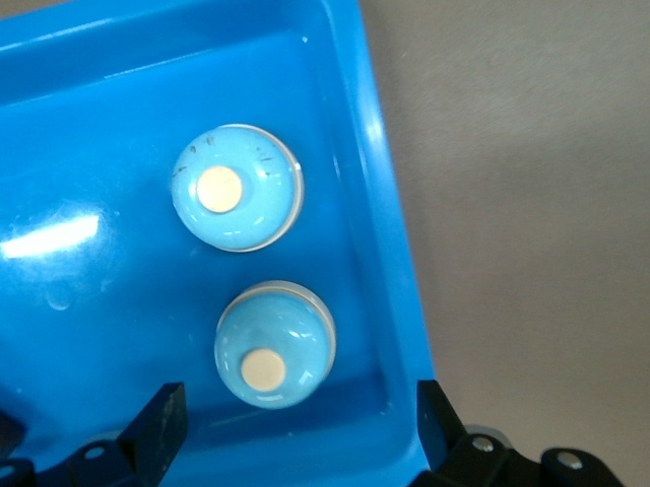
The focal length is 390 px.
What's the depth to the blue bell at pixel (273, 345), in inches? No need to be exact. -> 7in
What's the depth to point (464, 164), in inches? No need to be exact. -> 8in
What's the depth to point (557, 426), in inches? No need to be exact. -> 9in
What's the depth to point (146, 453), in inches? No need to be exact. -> 5in
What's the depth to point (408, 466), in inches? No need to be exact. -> 8in
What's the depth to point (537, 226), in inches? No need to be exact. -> 8in
